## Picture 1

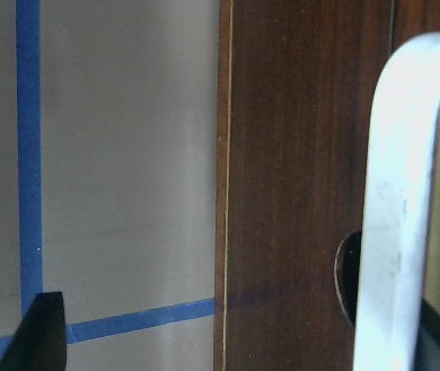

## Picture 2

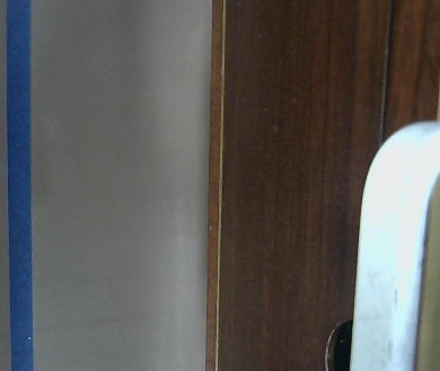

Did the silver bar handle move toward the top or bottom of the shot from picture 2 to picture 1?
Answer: Top
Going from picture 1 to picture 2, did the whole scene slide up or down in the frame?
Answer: Down
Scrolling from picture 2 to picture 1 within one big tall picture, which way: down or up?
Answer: Down
